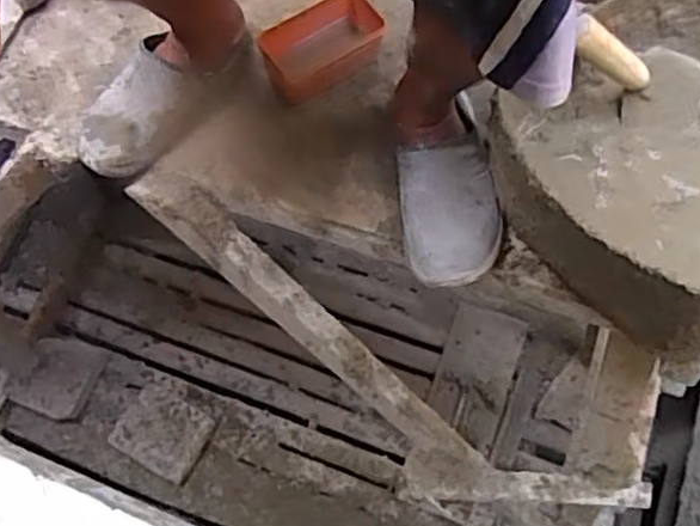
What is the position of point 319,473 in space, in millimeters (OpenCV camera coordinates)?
(-83, 571, 2111)

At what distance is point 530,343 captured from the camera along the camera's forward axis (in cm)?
215.9

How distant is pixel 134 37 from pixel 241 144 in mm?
223

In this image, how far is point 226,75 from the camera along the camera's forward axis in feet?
3.069

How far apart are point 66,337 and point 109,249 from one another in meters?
0.300

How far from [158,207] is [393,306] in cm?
140.7

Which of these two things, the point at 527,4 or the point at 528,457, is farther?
the point at 528,457

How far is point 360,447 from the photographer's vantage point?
212.5 centimetres

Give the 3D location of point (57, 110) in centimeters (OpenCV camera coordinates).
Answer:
(-35.5, -18.5, 92.1)

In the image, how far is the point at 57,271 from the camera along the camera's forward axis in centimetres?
227.4

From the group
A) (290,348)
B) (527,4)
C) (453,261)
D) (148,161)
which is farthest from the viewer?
(290,348)

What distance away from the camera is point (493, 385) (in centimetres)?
212.5

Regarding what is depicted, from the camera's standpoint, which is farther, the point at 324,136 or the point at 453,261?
the point at 324,136

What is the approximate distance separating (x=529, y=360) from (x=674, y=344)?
58.41 inches

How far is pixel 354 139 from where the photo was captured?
2.974 ft

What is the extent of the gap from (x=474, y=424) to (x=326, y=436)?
15.90 inches

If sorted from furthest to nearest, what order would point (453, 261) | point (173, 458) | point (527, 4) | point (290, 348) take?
1. point (290, 348)
2. point (173, 458)
3. point (453, 261)
4. point (527, 4)

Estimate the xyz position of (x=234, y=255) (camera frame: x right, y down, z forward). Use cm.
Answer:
(-13.9, -0.9, 92.7)

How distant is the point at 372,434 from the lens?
213.4 cm

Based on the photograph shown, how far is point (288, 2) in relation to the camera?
0.992 m

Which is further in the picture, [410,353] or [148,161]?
[410,353]

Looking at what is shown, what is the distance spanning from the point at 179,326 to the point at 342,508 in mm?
688

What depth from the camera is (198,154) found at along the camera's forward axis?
0.887m
